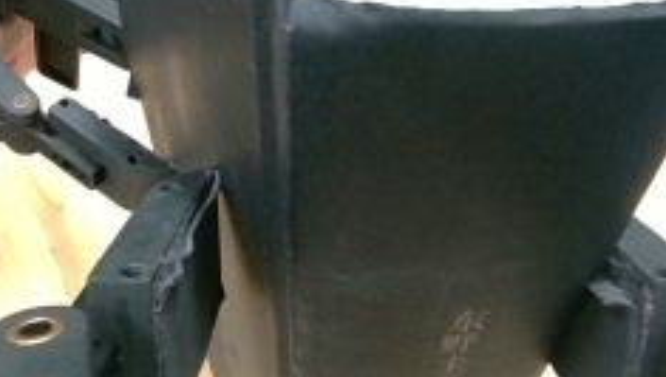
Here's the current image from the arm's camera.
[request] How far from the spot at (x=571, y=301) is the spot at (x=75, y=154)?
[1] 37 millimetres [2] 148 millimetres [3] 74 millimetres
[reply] 2
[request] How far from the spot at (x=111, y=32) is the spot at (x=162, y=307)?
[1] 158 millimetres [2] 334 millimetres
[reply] 1
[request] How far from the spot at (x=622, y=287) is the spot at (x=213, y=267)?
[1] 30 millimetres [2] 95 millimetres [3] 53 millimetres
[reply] 3
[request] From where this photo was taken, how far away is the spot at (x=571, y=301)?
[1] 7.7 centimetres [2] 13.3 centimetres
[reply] 1
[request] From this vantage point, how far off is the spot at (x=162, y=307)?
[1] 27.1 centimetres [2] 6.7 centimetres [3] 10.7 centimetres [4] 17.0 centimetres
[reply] 2
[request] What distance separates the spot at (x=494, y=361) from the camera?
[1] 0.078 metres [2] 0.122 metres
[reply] 1
